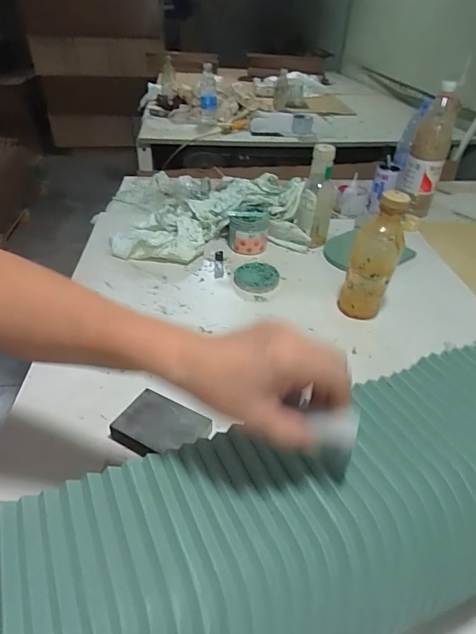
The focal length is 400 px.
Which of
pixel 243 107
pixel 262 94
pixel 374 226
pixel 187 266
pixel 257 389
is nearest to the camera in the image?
pixel 257 389

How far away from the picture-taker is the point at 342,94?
230.8cm

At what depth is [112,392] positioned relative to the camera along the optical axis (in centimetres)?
53.4

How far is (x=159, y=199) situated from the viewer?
3.448 ft

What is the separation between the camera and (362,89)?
2346 mm

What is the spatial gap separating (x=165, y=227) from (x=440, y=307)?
55.1 centimetres

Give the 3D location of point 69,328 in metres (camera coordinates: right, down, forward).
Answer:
(-0.126, 0.009, 0.298)

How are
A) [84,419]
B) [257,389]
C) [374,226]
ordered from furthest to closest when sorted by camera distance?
1. [374,226]
2. [84,419]
3. [257,389]

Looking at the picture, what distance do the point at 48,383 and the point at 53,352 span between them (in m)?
0.253

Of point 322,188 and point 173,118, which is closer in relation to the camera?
point 322,188

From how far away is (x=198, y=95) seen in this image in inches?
64.06

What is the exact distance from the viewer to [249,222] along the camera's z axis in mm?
801

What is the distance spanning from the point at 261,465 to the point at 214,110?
5.347 feet

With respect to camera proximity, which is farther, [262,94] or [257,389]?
[262,94]

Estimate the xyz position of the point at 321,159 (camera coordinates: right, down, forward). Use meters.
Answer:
(0.158, -0.300, 0.762)

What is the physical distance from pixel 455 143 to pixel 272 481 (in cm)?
174.0

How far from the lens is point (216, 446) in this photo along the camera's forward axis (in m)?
0.343

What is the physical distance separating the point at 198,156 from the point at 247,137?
8.02 inches

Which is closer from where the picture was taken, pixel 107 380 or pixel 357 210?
pixel 107 380

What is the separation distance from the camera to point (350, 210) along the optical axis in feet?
3.471

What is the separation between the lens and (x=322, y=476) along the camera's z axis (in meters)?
0.320

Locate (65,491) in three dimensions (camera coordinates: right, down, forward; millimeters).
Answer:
(-134, 135, 311)

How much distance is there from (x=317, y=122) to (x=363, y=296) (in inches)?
51.87
